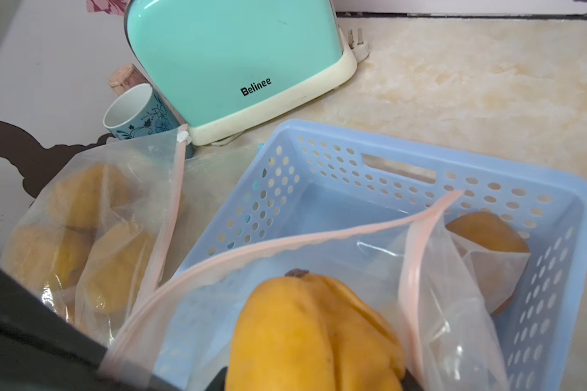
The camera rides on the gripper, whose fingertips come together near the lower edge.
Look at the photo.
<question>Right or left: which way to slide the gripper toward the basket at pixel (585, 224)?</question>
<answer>right</answer>
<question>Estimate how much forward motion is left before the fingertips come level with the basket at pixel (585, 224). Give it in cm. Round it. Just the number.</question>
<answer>8</answer>
